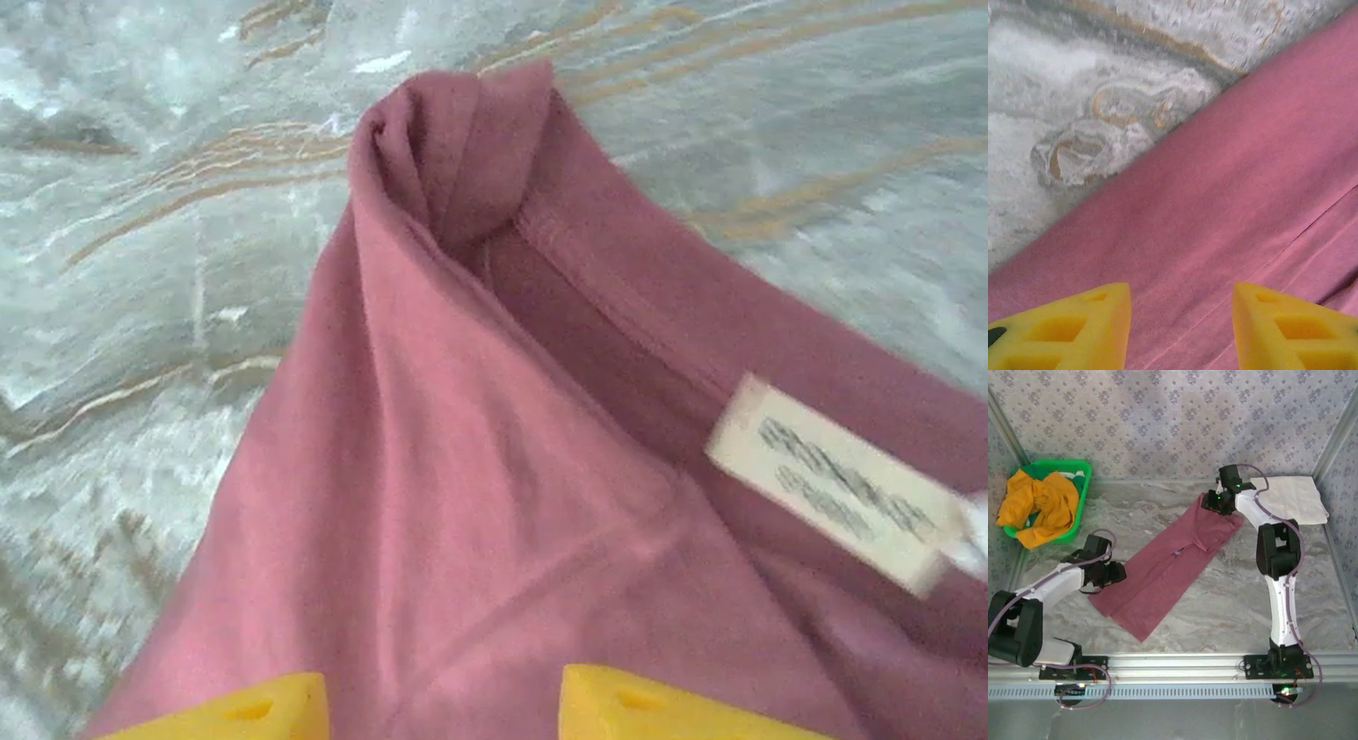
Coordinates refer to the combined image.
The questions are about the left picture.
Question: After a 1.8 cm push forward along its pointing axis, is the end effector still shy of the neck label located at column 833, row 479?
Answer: Yes.

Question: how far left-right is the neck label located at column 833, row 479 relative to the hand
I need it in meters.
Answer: 0.069 m right.

